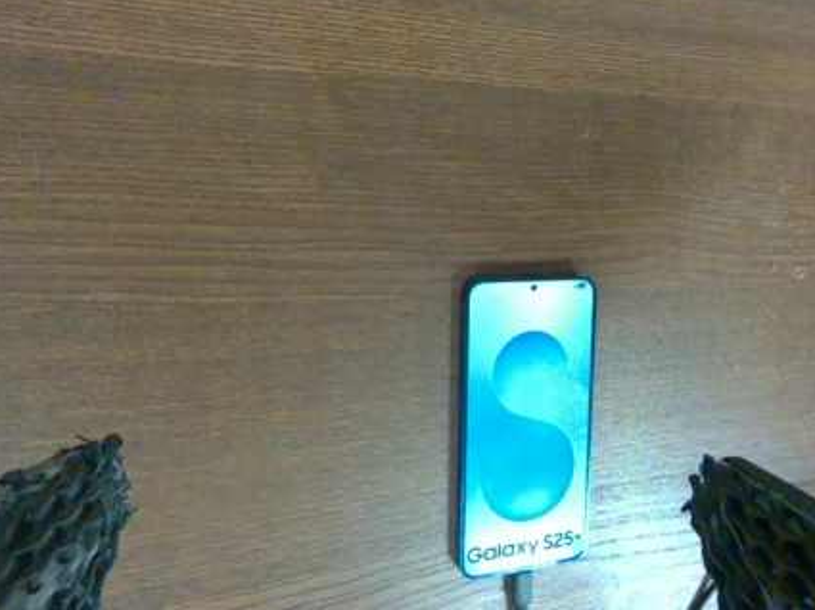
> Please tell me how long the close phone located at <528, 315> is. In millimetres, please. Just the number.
157
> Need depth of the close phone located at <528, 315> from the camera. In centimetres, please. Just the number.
32.0
